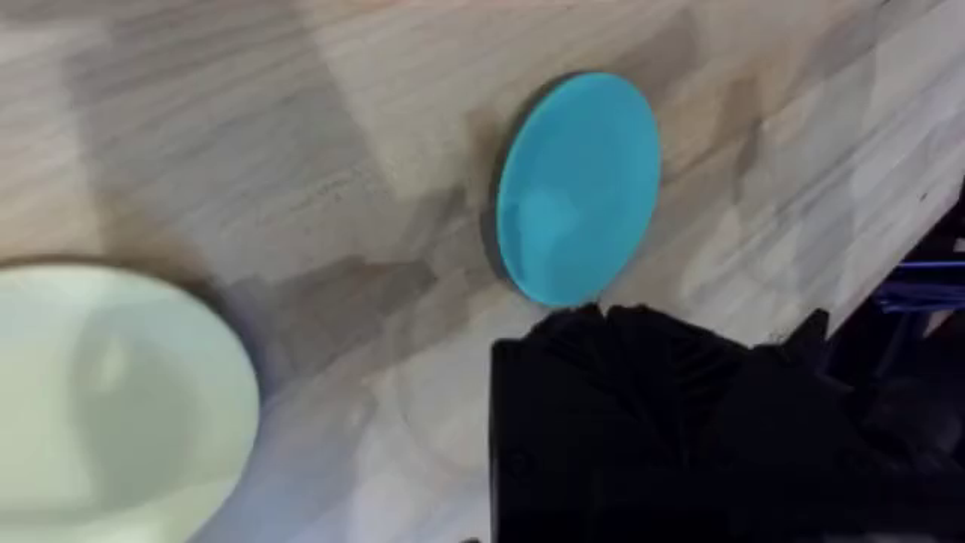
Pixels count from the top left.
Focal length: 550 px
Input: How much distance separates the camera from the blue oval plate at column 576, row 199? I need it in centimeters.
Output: About 27.6 cm
